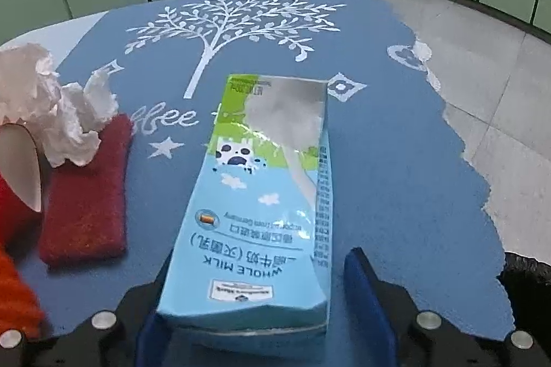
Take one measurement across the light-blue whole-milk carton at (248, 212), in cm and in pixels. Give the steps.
Actual size ≈ 5.5 cm
Edge pixels: (187, 206), (332, 222)
Size in pixels = √((332 − 187)² + (222 − 206)²) = 146 px
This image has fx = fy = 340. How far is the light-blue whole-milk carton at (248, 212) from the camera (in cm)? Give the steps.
Distance = focal length × actual size / size in pixels = 340 × 5.5 / 146 = 12.8 cm
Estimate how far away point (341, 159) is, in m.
0.160
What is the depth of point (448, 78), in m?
1.056
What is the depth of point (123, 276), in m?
0.127
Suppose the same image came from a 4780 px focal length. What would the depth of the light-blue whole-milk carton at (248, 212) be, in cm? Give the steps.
Distance = focal length × actual size / size in pixels = 4780 × 5.5 / 146 = 180.1 cm
